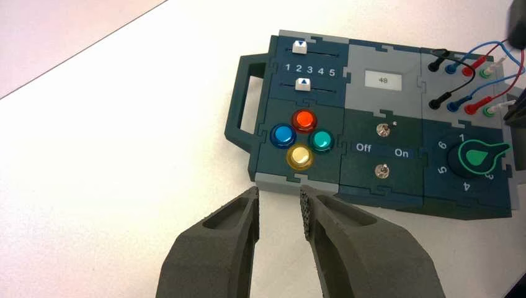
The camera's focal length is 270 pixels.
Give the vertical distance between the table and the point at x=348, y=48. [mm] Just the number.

86

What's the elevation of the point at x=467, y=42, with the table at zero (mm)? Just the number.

0

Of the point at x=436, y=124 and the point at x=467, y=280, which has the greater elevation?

point at x=436, y=124

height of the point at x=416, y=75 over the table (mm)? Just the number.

86

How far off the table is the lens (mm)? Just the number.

401

